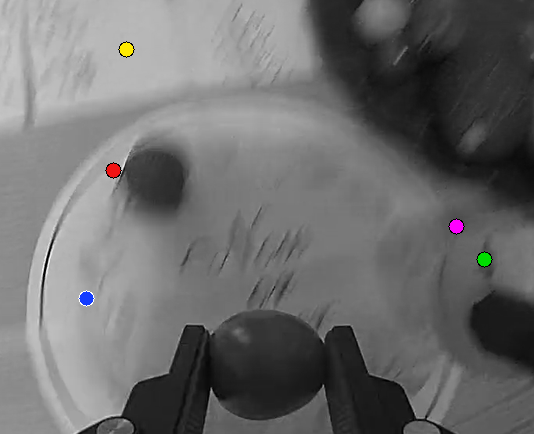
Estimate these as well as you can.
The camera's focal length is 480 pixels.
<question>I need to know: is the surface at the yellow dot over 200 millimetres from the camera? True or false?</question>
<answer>True.</answer>
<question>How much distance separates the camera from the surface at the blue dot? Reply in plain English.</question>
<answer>197 millimetres or so.</answer>
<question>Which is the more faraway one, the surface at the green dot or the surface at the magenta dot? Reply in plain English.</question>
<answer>The surface at the magenta dot is deeper.</answer>
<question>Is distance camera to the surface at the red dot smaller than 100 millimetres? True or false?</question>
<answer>False.</answer>
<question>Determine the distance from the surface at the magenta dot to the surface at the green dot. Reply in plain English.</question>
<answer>Roughly 116 millimetres in a straight line.</answer>
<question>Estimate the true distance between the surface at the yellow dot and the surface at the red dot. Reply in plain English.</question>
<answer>~84 millimetres</answer>
